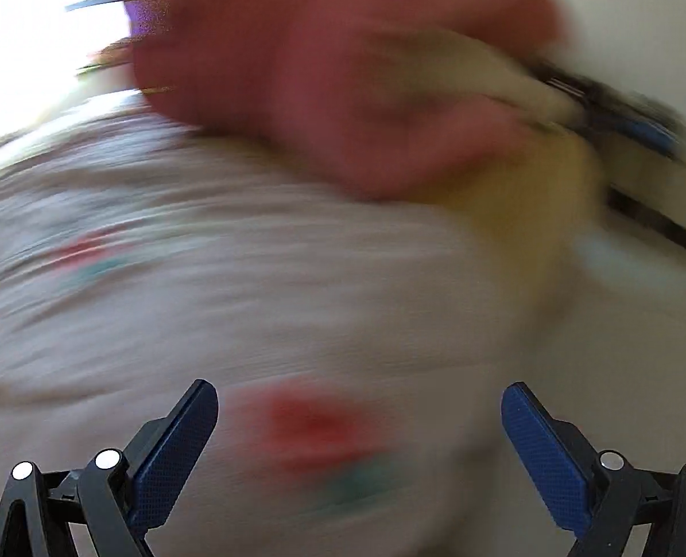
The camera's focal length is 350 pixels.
(1) Could you estimate how far the spot at <457, 8> is from the camera? (in cm)
Solution: Approx. 23 centimetres.
(2) The spot at <445, 333> — depth? (in cm)
Solution: Approx. 17 centimetres.
(3) Does the spot at <338, 303> or the spot at <497, 73> sit farther from the camera?
Solution: The spot at <497, 73>.
(4) From this vantage point, how far off is the spot at <318, 137>? (in cm)
Solution: Approx. 29 centimetres.
(5) Find the distance between the spot at <160, 368> and the camera. (in cm)
Solution: Approx. 15 centimetres.
(6) I want to know how far the spot at <201, 439> is from the camera. (in cm)
Solution: Approx. 10 centimetres.
